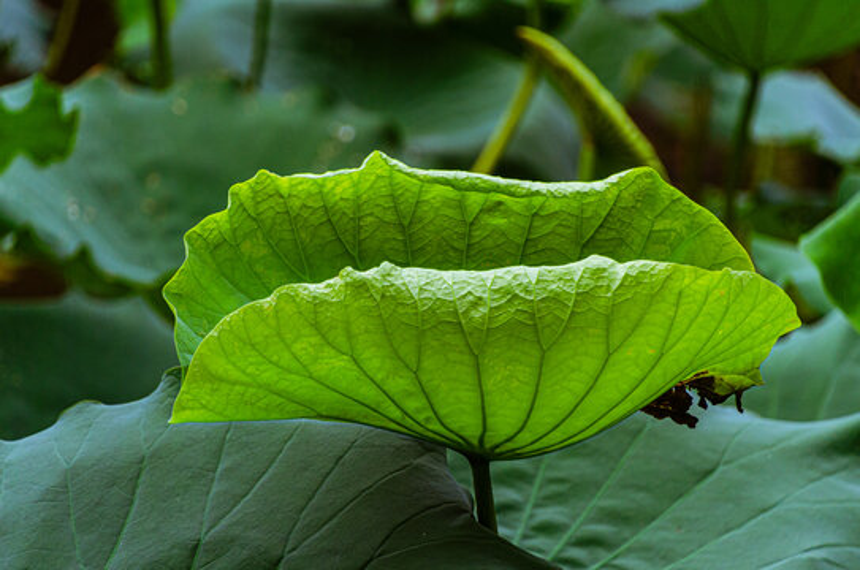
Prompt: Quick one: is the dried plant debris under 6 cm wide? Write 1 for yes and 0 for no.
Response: 1

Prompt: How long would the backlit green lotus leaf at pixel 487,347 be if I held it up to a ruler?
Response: 30.6 cm

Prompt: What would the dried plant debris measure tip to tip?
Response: 5.8 cm

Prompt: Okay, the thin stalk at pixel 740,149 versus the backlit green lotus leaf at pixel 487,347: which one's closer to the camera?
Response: The backlit green lotus leaf

